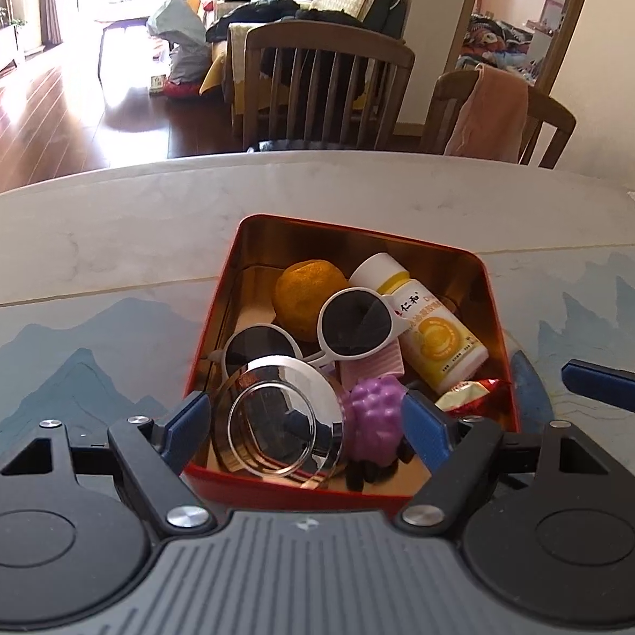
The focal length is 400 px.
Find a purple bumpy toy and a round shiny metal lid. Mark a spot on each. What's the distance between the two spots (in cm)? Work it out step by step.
Purple bumpy toy: pixel (375, 412), depth ≈ 19.9 cm
Round shiny metal lid: pixel (279, 422), depth ≈ 18.7 cm
Gap in the image plane ≈ 4.9 cm
Depth gap = 19.9 − 18.7 = 1.2 cm
Straight-line distance = √(gap in the image plane² + depth gap²) = √(4.9² + 1.2²) = 5.0 cm
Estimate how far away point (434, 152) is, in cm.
90.6
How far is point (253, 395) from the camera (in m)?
0.195
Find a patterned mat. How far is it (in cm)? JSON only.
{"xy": [43, 363], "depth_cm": 23.9}
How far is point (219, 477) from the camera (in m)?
0.160
